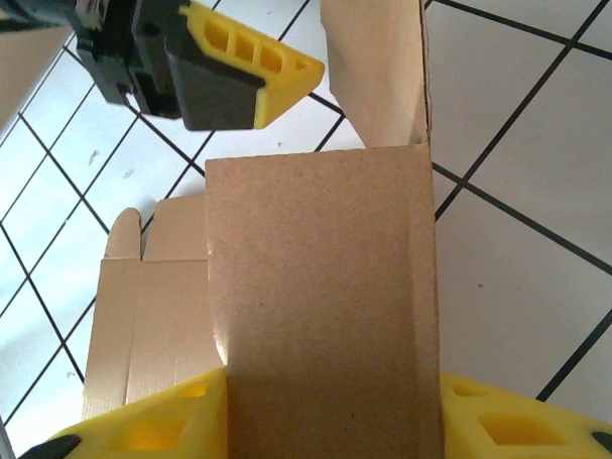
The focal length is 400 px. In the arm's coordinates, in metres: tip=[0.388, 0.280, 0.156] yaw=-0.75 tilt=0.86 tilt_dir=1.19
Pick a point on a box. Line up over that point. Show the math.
Box: pixel (310, 282)
Going straight down, the gripper lands at: (331, 393)
Gap right in the image ≈ 0.002 m
Gap up in the image ≈ 0.023 m
Image right, in the arm's axes = (cos(yaw), sin(yaw)) = (cos(-0.75), sin(-0.75)) = (0.732, -0.682)
Image up, in the arm's axes = (-sin(yaw), cos(yaw)) = (0.682, 0.732)
Move = gap right * image right + gap up * image up = 0.002 * (0.732, -0.682) + 0.023 * (0.682, 0.732) = (0.017, 0.015) m
Target = tip + move = (0.388, 0.280) + (0.017, 0.015) = (0.405, 0.295) m
Distance to move = sqrt(0.017^2 + 0.015^2) = 0.023 m
Lined up before the move (within 0.02 m)? 0.023 >= 0.02, so no
